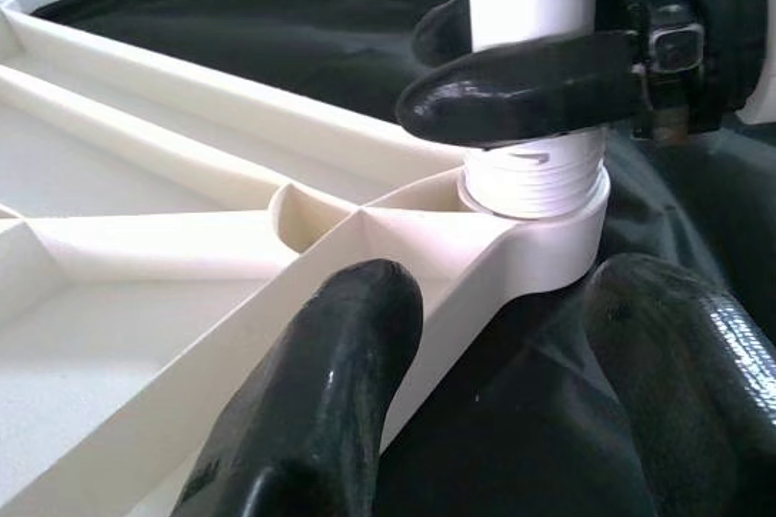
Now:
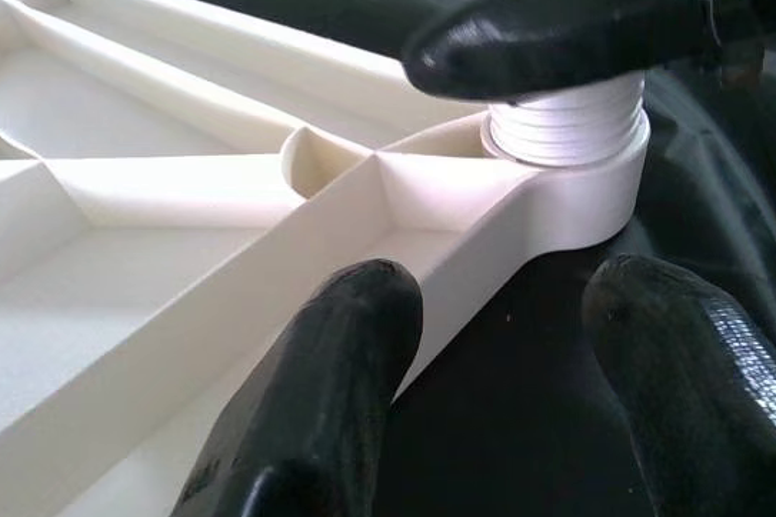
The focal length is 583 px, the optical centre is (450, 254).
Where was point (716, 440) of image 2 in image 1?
on the gripper
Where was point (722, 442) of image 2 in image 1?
on the gripper
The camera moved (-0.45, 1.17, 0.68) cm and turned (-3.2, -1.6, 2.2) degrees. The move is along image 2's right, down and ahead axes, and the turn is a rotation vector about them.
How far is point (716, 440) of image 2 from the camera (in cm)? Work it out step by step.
In image 1: it moves with the camera, so can't triangulate
Depth: about 6.1 cm
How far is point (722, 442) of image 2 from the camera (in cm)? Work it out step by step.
In image 1: it moves with the camera, so can't triangulate
Depth: about 6.0 cm
